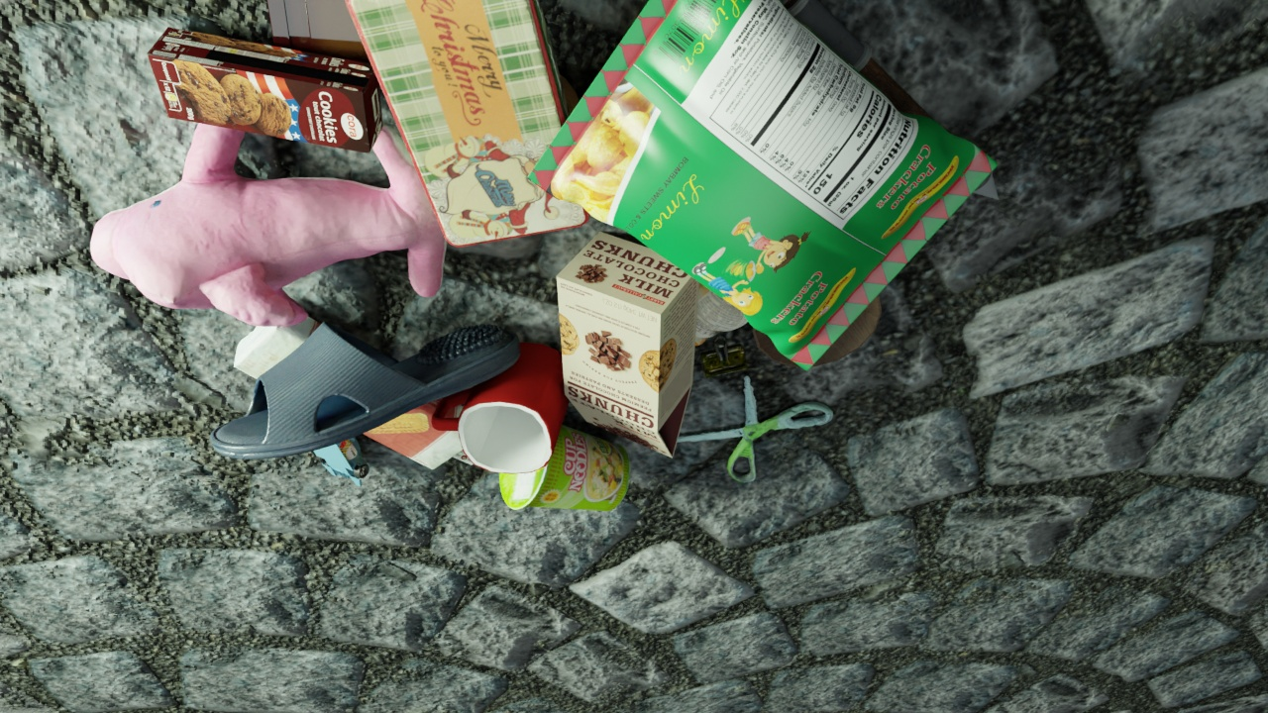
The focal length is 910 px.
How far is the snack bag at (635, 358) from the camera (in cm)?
80.0
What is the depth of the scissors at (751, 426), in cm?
95.7
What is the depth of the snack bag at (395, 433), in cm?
84.8
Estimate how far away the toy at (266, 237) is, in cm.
67.7
